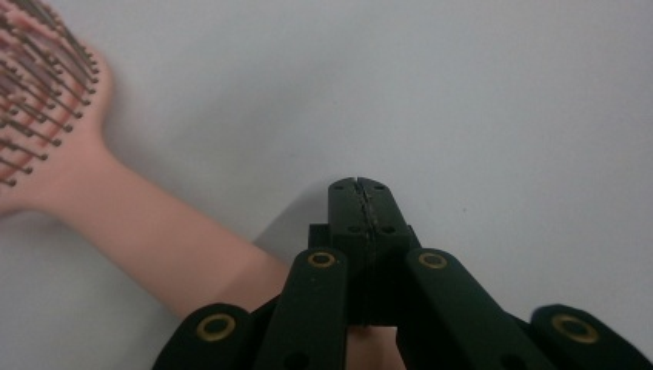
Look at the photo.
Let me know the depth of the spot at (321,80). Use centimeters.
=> 13.1
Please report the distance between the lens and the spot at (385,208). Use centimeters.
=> 8.5
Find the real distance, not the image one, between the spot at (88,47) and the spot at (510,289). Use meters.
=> 0.178
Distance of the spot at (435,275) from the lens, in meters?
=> 0.065
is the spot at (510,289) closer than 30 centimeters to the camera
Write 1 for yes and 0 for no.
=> 1
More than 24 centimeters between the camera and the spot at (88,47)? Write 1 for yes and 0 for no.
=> 0
